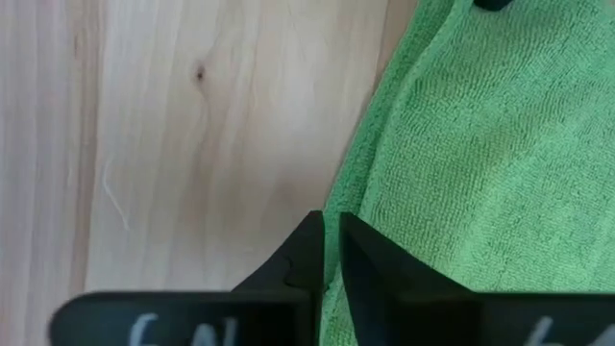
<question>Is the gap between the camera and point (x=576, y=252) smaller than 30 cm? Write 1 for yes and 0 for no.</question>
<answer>1</answer>
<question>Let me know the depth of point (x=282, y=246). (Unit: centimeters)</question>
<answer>approximately 7.8 cm</answer>
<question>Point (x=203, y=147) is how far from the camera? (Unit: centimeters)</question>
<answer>approximately 11.3 cm</answer>
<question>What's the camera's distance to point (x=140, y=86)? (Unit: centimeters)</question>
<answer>approximately 10.5 cm</answer>
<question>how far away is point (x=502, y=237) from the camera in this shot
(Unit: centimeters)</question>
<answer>approximately 13.0 cm</answer>
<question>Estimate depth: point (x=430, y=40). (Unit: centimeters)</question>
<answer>approximately 12.0 cm</answer>
